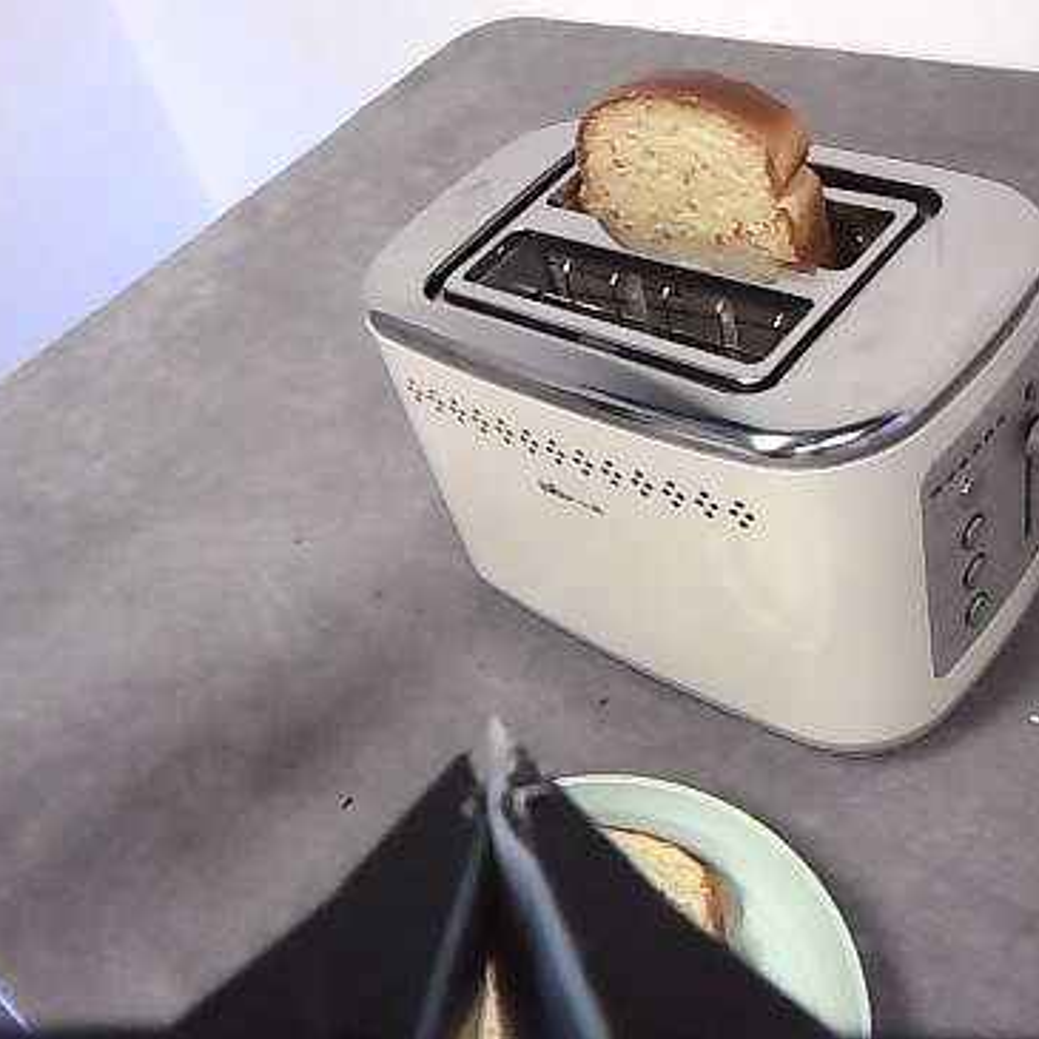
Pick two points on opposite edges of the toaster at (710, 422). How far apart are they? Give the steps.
Real size ~ 23.2 cm
Opposite edges: (590, 644), (857, 154)
Apparent size = sqrt((857 - 590)**2 + (644 - 154)**2) = 558 px
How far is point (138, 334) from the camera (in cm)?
90.6
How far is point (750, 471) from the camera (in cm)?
40.2
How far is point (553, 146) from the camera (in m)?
0.542
